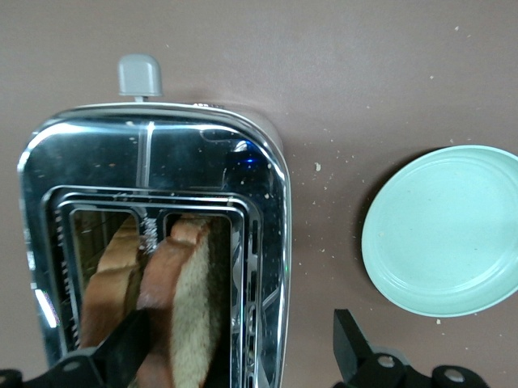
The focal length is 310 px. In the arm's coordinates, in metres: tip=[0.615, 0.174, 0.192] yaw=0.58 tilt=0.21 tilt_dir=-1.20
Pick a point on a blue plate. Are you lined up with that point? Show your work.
Blue plate: pixel (439, 238)
Going straight down, the gripper lands at: (244, 297)
Offset right in the image ~ 0.205 m
Offset up in the image ~ -0.045 m (measured in the arm's xy plane; from this camera angle, the point appears above the landing spot)
Image right, in the arm's axes = (cos(yaw), sin(yaw)) = (cos(0.58), sin(0.58)) = (0.836, 0.548)
Image up, in the arm's axes = (-sin(yaw), cos(yaw)) = (-0.548, 0.836)
Move = offset right * image right + offset up * image up = 0.205 * (0.836, 0.548) + (-0.045) * (-0.548, 0.836) = (0.196, 0.075) m
New position = tip + move = (0.615, 0.174) + (0.196, 0.075) = (0.811, 0.249) m
Length of the move = sqrt(0.196**2 + 0.075**2) = 0.210 m
Lined up (within 0.02 m)? 0.210 >= 0.02, so no
